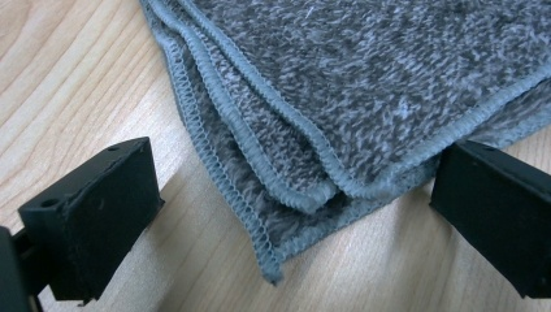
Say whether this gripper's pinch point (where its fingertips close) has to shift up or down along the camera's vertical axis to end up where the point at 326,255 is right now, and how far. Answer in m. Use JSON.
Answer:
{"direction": "down", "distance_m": 0.036}

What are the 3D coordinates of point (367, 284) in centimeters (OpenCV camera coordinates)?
(2.8, 3.9, 8.6)

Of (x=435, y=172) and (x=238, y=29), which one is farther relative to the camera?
(x=238, y=29)

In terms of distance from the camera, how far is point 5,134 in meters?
0.10

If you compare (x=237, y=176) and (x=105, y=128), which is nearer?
(x=237, y=176)

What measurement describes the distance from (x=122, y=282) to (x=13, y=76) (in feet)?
0.32

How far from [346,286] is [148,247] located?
0.06 metres

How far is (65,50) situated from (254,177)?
0.348 ft

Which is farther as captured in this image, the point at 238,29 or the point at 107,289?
the point at 238,29

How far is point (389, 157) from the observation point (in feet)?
0.28

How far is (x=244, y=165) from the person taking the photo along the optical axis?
0.265ft

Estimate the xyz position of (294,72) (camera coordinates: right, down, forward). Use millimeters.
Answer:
(6, -29, 98)

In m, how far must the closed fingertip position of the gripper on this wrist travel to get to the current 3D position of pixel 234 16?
0.06

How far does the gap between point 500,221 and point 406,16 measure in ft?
0.24

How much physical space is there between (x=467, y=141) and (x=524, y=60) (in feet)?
0.13

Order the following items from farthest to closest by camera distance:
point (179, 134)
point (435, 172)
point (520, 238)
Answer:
point (179, 134)
point (435, 172)
point (520, 238)

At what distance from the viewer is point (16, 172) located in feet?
0.33

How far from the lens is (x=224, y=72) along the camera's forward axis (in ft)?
0.29

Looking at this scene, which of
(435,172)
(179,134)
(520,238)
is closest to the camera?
(520,238)

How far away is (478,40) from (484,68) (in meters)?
0.01

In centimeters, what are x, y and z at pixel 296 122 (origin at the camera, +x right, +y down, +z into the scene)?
(0.7, -1.0, 8.7)

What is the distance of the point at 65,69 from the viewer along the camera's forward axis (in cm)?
11.6

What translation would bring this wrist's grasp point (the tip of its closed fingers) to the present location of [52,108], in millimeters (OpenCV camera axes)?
(-92, -14, 1)

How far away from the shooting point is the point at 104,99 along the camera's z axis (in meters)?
0.11

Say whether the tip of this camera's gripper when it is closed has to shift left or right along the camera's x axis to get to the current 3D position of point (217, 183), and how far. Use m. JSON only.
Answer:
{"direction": "left", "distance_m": 0.021}

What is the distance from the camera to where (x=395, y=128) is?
89 mm

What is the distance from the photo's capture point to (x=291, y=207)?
0.249 feet
